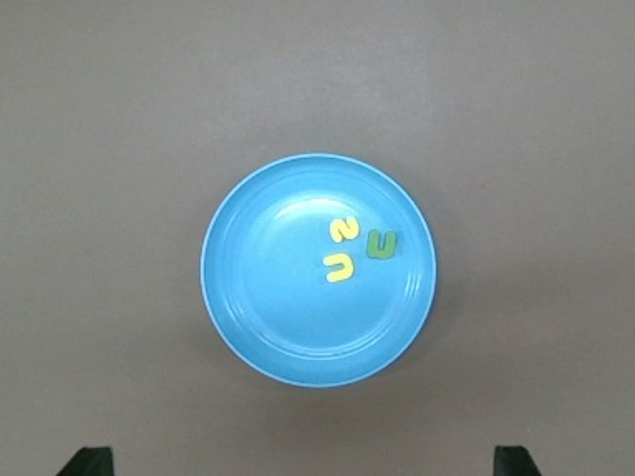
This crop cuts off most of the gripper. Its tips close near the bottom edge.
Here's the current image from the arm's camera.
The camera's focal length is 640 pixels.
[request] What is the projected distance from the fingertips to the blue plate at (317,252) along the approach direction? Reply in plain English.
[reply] Close to 39.5 centimeters.
